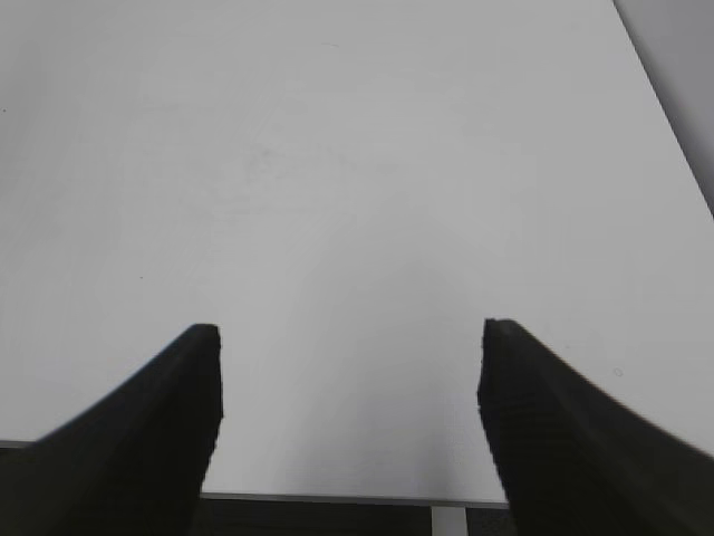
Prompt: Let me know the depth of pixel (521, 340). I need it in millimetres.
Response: 106 mm

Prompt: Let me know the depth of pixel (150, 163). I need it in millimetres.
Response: 471 mm

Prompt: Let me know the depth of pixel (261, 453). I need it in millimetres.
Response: 332 mm

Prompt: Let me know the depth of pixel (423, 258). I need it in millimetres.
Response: 423 mm

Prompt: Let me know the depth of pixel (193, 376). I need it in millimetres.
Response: 100 mm

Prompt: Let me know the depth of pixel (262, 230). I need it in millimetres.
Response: 433 mm

